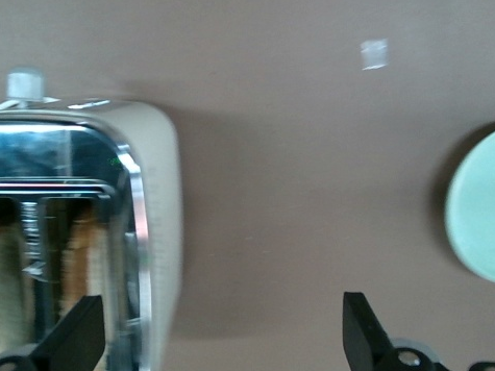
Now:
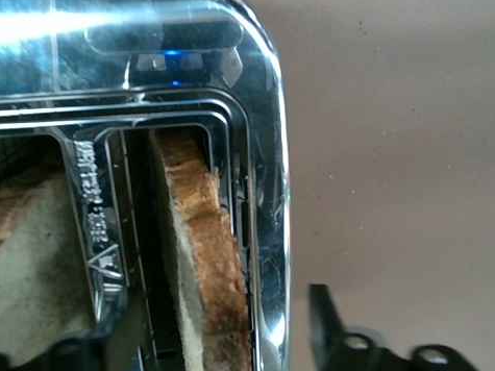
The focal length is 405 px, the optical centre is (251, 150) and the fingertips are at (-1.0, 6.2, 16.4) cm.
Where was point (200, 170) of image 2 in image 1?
[93, 223]
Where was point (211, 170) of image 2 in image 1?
[98, 223]
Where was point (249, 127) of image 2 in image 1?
[117, 201]
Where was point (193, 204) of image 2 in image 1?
[82, 241]
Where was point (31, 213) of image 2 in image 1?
[0, 240]
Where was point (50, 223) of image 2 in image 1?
[10, 247]
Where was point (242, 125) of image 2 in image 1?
[114, 200]
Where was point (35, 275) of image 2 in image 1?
out of view
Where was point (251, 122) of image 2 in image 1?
[118, 199]
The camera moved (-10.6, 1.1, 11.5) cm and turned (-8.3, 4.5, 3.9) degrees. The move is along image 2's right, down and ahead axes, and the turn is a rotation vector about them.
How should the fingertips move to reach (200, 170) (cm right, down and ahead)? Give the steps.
In image 1: (93, 223)
Lens distortion: small
Corrected for the turn = (93, 223) rotated by (8.3, -4.5, -3.9) degrees = (62, 177)
Disparity in x = 62 − 200 = -138 px
Pixels from centre = 62 − 251 = -189 px
Depth = (focal length × move right − pixels from centre × move ahead) / disparity = (405 × (-10.6) − (-189) × 11.5) / (-138) = (-4293 − (-2173.5)) / (-138) = -2119.5 / (-138) = 15.4 cm
Right of the camera = (x − centre x) × depth / focal length = (200 − 251) × 15.4 / 405 = -1.9 cm
Down from the camera = (y − centre y) × depth / focal length = (170 − 150) × 15.4 / 405 = 0.8 cm
Offset = (right, down, depth) − fingertips = (-1.9, 0.8, 15.4) − (-1.0, 6.2, 16.4) = (-0.9, -5.4, -1.0) cm
Between the fingers? no
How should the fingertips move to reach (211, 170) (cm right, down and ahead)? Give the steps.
In image 1: (98, 223)
Lens distortion: small
Corrected for the turn = (98, 223) rotated by (8.3, -4.5, -3.9) degrees = (67, 176)
Disparity in x = 67 − 211 = -144 px
Pixels from centre = 67 − 251 = -184 px
Depth = (focal length × move right − pixels from centre × move ahead) / disparity = (405 × (-10.6) − (-184) × 11.5) / (-144) = (-4293 − (-2116)) / (-144) = -2177 / (-144) = 15.1 cm
Right of the camera = (x − centre x) × depth / focal length = (211 − 251) × 15.1 / 405 = -1.5 cm
Down from the camera = (y − centre y) × depth / focal length = (170 − 150) × 15.1 / 405 = 0.7 cm
Offset = (right, down, depth) − fingertips = (-1.5, 0.7, 15.1) − (-1.0, 6.2, 16.4) = (-0.5, -5.5, -1.3) cm
Between the fingers? no
